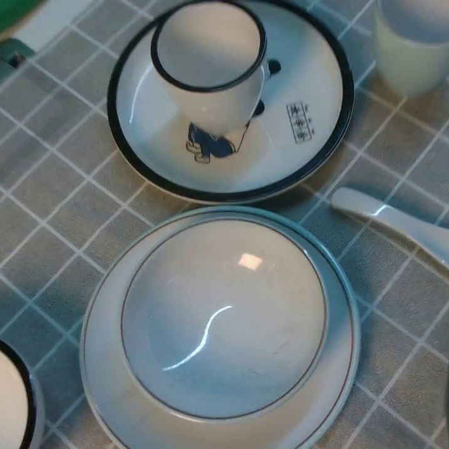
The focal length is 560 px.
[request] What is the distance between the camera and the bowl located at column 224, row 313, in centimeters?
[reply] 37.5 centimeters
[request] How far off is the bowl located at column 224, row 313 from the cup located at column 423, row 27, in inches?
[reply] 10.1 inches
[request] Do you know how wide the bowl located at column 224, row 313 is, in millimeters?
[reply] 125 millimeters
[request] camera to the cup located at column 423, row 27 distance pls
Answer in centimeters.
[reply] 42.2 centimeters
